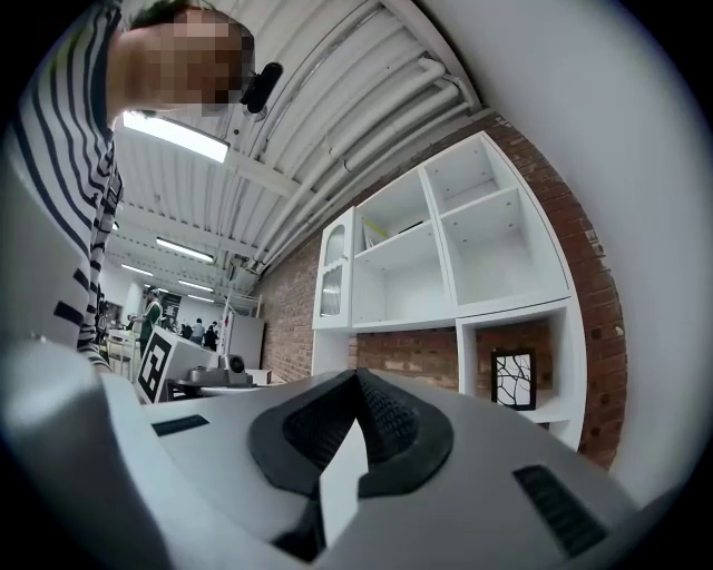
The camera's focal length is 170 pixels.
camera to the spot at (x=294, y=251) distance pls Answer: Around 249.5 centimeters.
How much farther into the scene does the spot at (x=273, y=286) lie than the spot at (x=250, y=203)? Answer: Around 74.0 centimeters.
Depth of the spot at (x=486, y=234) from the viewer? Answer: Around 53.8 centimeters.
